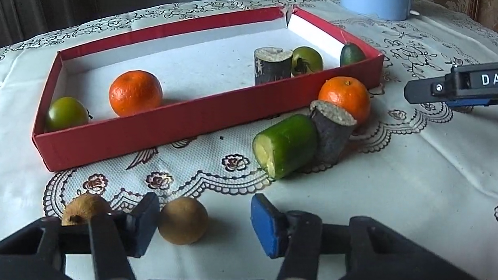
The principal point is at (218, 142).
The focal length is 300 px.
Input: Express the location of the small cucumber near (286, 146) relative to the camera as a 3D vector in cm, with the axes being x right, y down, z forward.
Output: (4.6, 1.2, 17.1)
